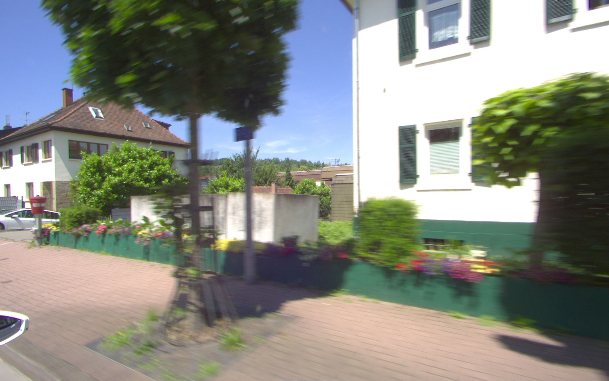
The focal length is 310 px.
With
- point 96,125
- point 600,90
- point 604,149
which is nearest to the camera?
point 604,149

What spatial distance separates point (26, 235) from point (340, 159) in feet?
165

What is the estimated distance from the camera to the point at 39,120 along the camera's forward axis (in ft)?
93.6

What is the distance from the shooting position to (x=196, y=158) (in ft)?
10.2

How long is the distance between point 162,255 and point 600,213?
657 cm

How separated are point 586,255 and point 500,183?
8.08ft

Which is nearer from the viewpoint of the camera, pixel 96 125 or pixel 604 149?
pixel 604 149

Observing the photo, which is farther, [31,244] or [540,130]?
[31,244]

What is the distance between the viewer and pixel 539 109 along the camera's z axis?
4.35m

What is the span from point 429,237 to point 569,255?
5457mm

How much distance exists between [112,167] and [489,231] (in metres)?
20.4

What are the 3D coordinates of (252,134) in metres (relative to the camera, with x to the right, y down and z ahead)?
(-0.72, -0.82, 4.27)

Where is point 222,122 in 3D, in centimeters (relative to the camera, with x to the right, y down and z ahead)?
(-89, -76, 336)

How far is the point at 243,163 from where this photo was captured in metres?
47.8

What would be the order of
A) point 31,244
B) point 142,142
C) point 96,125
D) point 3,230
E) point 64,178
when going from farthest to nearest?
point 142,142, point 96,125, point 64,178, point 3,230, point 31,244

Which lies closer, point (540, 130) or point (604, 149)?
point (604, 149)

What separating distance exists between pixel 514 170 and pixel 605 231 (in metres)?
2.60

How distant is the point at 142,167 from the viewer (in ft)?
66.2

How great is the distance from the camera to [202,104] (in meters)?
3.15

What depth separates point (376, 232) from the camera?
382 centimetres

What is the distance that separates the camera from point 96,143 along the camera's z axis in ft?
77.1

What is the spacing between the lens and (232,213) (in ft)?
29.5

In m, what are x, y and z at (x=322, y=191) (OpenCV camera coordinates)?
(2.17, -0.58, 38.22)
